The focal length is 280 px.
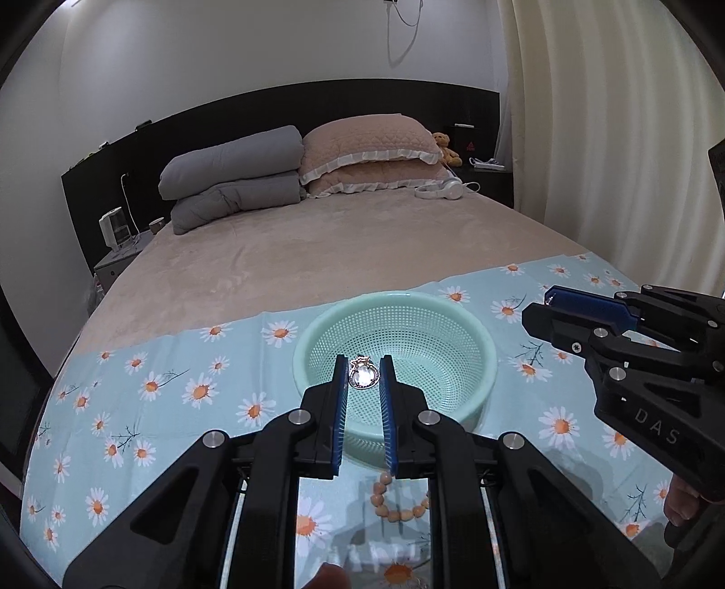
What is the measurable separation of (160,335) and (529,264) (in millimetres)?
798

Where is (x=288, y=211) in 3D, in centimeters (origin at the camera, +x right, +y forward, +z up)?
(-28.4, 103.1, 32.5)

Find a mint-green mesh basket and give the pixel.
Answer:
[471,399]

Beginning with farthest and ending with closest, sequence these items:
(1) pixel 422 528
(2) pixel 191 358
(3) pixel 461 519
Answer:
(2) pixel 191 358
(1) pixel 422 528
(3) pixel 461 519

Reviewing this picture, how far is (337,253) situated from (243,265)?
23.9 centimetres

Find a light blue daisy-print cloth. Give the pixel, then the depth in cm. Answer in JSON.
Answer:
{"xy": [150, 408], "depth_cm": 29.8}

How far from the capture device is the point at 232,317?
1.545 ft

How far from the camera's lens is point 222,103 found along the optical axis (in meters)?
1.097

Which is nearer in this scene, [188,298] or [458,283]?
[458,283]

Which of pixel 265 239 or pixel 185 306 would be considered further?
pixel 265 239

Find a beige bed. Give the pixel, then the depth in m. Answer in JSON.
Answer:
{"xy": [317, 254], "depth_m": 0.664}

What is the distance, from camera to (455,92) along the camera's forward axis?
4.435ft

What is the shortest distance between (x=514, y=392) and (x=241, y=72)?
1762mm

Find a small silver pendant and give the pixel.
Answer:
(363,375)

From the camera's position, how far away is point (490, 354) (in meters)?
0.254

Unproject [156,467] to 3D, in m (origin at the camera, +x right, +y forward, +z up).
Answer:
(-0.252, 0.222, -0.213)

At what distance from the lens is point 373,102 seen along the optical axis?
1.298 m

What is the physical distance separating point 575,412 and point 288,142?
1.225m

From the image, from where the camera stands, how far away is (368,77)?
124.6 cm

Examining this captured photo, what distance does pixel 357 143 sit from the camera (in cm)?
108.4

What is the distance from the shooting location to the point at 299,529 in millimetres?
185
